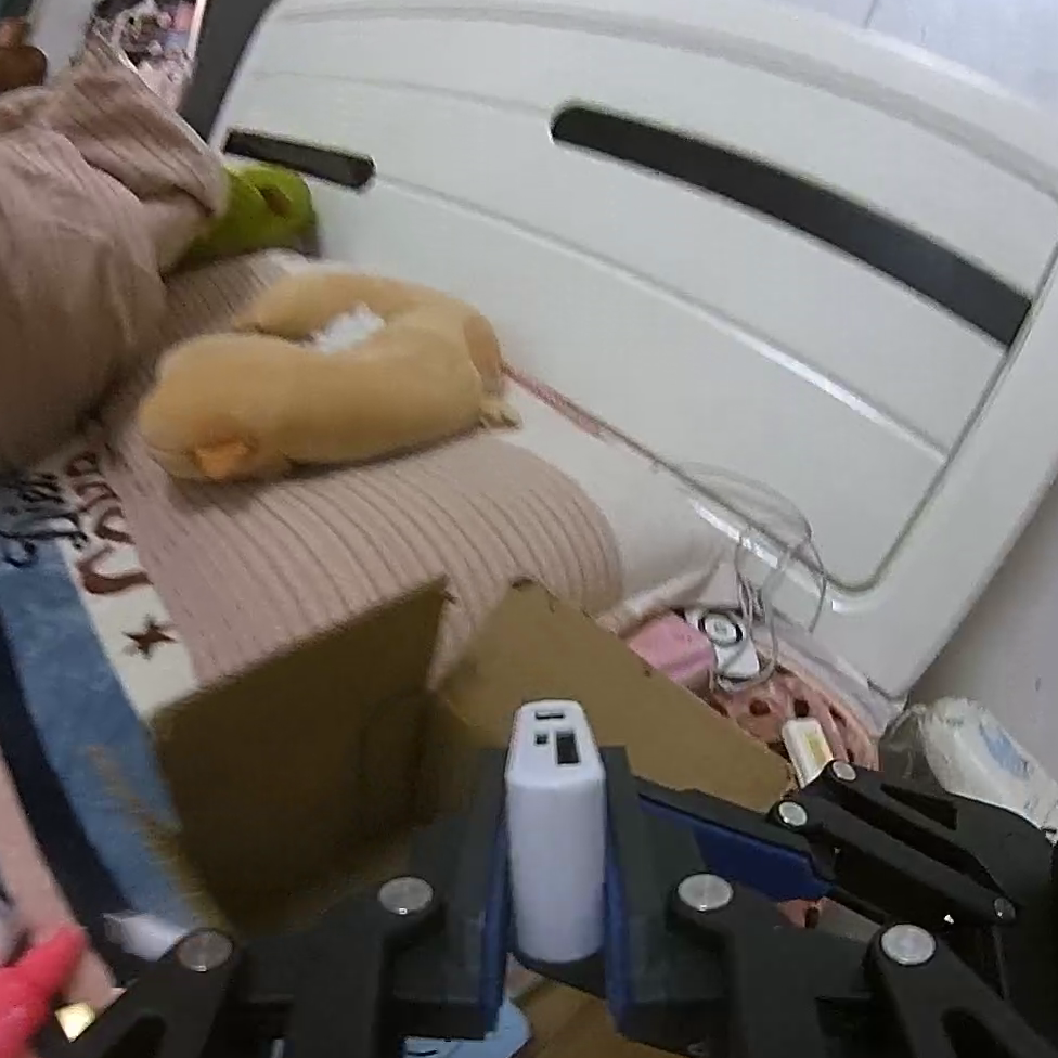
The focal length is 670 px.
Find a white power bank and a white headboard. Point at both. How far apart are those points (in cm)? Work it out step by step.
White power bank: at (552, 758), depth ≈ 10.1 cm
White headboard: at (792, 248), depth ≈ 51.9 cm
Offset in the image plane ≈ 40.3 cm
Depth offset = 51.9 - 10.1 = 41.8 cm
Total distance = √(offset in the image plane² + depth offset²) = √(40.3² + 41.8²) = 58.1 cm
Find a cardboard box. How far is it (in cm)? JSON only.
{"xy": [305, 768], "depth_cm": 25.3}
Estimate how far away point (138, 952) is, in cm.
24.7
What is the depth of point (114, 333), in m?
0.448
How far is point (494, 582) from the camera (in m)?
0.417
